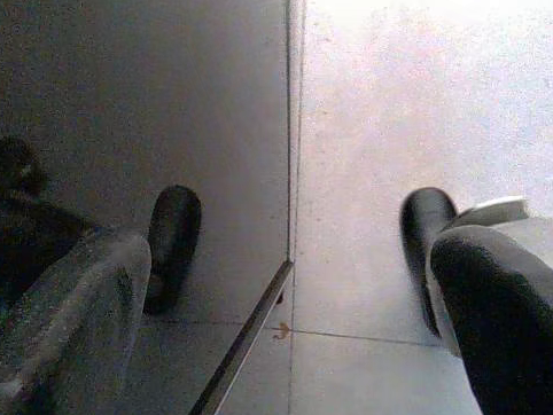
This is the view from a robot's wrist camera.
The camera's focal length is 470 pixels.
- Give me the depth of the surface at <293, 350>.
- approximately 26.2 inches
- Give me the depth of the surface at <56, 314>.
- approximately 2.6 inches
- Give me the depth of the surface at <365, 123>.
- approximately 23.7 inches
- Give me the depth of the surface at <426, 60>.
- approximately 22.9 inches
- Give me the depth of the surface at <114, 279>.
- approximately 3.1 inches
